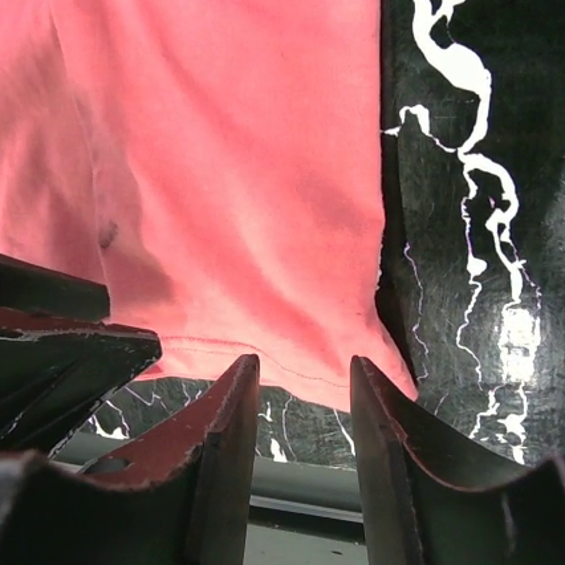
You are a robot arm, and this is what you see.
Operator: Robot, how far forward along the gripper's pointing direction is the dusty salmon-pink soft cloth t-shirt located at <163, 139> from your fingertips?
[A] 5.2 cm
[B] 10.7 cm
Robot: B
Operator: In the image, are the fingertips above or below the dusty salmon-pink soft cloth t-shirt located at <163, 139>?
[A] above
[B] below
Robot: B
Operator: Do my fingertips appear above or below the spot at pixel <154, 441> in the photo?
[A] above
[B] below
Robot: A
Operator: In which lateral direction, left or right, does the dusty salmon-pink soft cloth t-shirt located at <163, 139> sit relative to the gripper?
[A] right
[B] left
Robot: B
